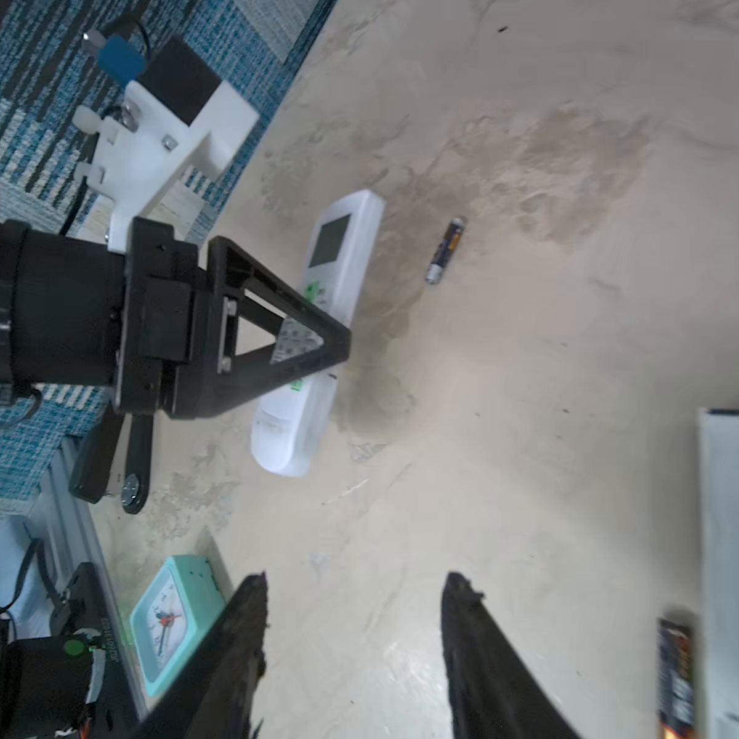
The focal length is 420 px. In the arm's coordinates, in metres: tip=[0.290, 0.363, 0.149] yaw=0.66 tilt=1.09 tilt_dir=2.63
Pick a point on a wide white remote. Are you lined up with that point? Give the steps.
Wide white remote: pixel (292, 414)
Going straight down, the gripper lands at: (521, 599)
Error right in the picture ~ -0.077 m
Error up in the picture ~ 0.079 m
Picture right, in the arm's axes = (cos(yaw), sin(yaw)) = (cos(0.66), sin(0.66)) = (0.790, 0.613)
Picture up, in the arm's axes = (-sin(yaw), cos(yaw)) = (-0.613, 0.790)
Move = error right * picture right + error up * picture up = -0.077 * (0.790, 0.613) + 0.079 * (-0.613, 0.790) = (-0.109, 0.015) m
Goal = tip + move = (0.290, 0.363) + (-0.109, 0.015) = (0.181, 0.378) m
Distance to move = sqrt((-0.109)**2 + 0.015**2) = 0.110 m
Lined up (within 0.02 m)? 0.110 >= 0.02, so no
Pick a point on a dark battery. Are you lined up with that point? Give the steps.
Dark battery: pixel (456, 229)
Going straight down, the gripper lands at: (521, 599)
Error right in the picture ~ 0.000 m
Error up in the picture ~ 0.201 m
Picture right, in the arm's axes = (cos(yaw), sin(yaw)) = (cos(0.66), sin(0.66)) = (0.790, 0.613)
Picture up, in the arm's axes = (-sin(yaw), cos(yaw)) = (-0.613, 0.790)
Move = error right * picture right + error up * picture up = 0.000 * (0.790, 0.613) + 0.201 * (-0.613, 0.790) = (-0.123, 0.159) m
Goal = tip + move = (0.290, 0.363) + (-0.123, 0.159) = (0.167, 0.522) m
Distance to move = sqrt((-0.123)**2 + 0.159**2) = 0.201 m
Lined up (within 0.02 m)? 0.201 >= 0.02, so no
